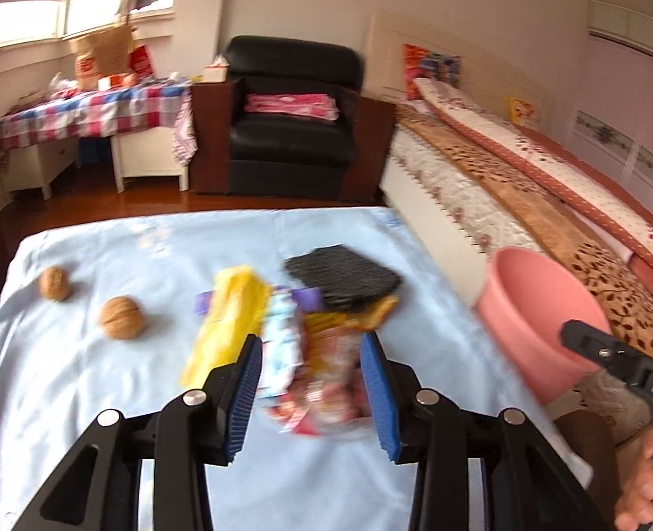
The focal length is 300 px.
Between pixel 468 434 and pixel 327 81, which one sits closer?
pixel 468 434

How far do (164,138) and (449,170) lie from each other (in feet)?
3.933

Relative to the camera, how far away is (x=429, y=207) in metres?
1.085

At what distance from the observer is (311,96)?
1.437 meters

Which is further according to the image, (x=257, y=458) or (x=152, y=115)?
(x=152, y=115)

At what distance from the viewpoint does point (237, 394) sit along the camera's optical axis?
0.079 m

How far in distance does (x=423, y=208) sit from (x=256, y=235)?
36.65 inches

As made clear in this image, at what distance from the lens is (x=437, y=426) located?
65mm

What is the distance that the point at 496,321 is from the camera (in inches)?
11.63

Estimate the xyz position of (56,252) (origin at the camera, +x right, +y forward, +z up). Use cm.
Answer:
(-29.5, 23.1, 1.4)

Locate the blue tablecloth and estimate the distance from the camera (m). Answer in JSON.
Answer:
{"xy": [91, 382], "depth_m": 0.163}

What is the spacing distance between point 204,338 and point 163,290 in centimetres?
9.9

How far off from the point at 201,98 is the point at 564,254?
1324 millimetres

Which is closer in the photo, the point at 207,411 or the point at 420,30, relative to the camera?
the point at 207,411

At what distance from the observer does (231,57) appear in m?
1.320

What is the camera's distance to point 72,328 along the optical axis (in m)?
0.190

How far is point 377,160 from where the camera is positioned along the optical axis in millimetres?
1355

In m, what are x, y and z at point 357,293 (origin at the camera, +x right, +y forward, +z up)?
(0.027, 0.259, -0.024)
